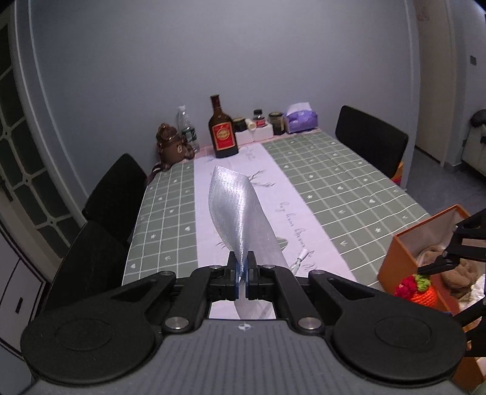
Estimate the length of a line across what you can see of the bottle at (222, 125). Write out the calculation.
Real size ≈ 9.0 cm
Edge pixels: (209, 128), (232, 123)
Size in pixels = √((232 - 209)² + (128 - 123)²) = 24 px
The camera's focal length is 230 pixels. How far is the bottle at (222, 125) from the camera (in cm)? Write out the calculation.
Distance from the camera = focal length × real size / size in pixels = 230 × 9.0 / 24 = 86.2 cm
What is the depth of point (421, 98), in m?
1.792
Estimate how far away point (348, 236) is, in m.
0.470
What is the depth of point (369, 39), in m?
0.834
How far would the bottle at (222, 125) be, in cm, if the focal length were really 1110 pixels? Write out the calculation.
Distance from the camera = focal length × real size / size in pixels = 1110 × 9.0 / 24 = 416.2 cm
